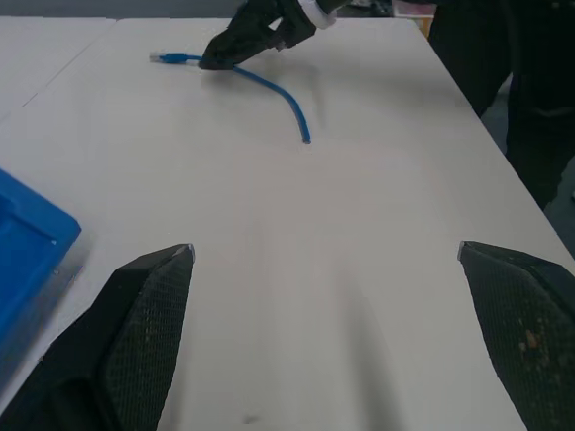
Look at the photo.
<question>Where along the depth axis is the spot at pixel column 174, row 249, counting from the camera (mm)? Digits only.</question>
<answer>96</answer>
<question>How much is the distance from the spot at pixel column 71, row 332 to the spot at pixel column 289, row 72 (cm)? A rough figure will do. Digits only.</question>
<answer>37</answer>
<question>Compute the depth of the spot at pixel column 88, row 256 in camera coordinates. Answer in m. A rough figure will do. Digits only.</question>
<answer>0.22</answer>
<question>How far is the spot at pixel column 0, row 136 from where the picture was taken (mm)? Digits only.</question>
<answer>319</answer>
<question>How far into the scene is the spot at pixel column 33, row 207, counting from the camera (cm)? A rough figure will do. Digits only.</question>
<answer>19</answer>
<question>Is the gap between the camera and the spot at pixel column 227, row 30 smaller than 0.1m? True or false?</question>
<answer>false</answer>
